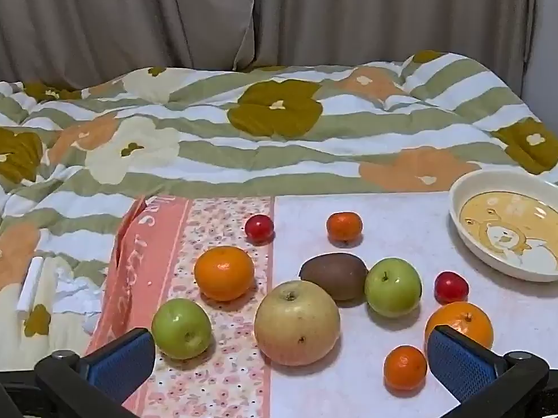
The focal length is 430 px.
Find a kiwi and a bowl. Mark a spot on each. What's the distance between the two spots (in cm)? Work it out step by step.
Kiwi: pixel (340, 275), depth ≈ 39.1 cm
Bowl: pixel (532, 231), depth ≈ 46.2 cm
Offset in the image plane ≈ 25.5 cm
Depth offset = 46.2 − 39.1 = 7.1 cm
Distance = √(offset in the image plane² + depth offset²) = √(25.5² + 7.1²) = 26.5 cm
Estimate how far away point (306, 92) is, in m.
1.088
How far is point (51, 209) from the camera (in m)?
0.857
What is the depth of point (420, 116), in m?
0.994
